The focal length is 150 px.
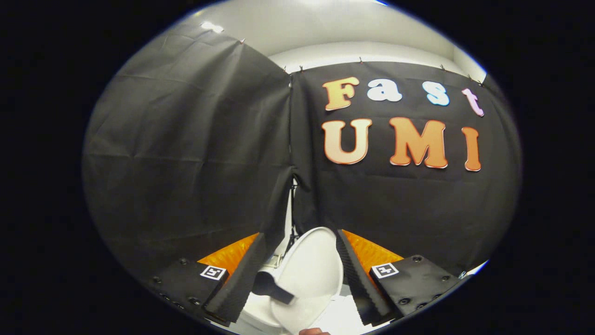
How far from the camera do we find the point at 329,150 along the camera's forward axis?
3.241ft

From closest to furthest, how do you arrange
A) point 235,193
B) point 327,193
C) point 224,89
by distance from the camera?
point 224,89 → point 235,193 → point 327,193

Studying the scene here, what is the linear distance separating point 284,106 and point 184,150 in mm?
752

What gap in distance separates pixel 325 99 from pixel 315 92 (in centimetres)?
11.4

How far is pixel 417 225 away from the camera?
2.110 ft

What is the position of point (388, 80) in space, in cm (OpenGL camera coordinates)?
(60.0, 70.7, -71.0)

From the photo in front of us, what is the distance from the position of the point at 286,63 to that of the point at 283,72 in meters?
0.366

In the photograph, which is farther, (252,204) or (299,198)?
(299,198)

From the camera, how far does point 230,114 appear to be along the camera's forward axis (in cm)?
66.2

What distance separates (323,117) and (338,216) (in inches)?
31.37

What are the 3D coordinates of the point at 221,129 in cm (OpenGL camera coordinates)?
(-39.8, 22.9, -64.6)

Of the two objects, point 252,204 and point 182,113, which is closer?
point 182,113

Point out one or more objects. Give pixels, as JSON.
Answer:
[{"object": "pale ceiling", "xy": [325, 28]}, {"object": "white oval plastic toilet lid", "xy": [312, 274]}, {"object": "white toilet seat", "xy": [253, 311]}]

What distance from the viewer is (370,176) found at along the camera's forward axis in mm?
837

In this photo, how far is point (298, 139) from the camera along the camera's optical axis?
3.544 ft

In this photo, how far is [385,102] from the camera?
2.473ft

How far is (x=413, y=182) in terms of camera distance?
687 millimetres

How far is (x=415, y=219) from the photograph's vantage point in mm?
660
